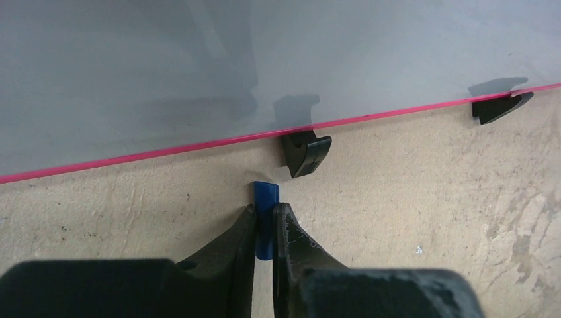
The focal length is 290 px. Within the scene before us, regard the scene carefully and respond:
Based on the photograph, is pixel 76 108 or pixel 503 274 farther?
pixel 503 274

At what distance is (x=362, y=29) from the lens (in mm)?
164

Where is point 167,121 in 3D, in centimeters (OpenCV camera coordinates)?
(-5.5, -1.8, 13.1)

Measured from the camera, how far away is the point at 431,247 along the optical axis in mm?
206

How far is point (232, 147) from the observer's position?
0.144 meters

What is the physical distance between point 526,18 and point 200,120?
0.256m

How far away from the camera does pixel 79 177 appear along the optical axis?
12.1 centimetres

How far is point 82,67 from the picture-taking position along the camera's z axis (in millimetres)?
116

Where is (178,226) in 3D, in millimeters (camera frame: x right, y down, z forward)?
(-52, 32, 138)

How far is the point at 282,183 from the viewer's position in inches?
6.15

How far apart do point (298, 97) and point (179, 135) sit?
0.211 ft

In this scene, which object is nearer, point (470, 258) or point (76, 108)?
point (76, 108)

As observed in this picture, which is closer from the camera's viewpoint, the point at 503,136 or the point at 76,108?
the point at 76,108

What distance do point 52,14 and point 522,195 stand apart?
33.4 centimetres

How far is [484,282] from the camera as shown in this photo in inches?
9.25

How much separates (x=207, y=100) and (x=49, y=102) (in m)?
0.062

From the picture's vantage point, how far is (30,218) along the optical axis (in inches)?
4.56

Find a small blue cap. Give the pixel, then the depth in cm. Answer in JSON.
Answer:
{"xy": [265, 193], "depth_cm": 14.5}
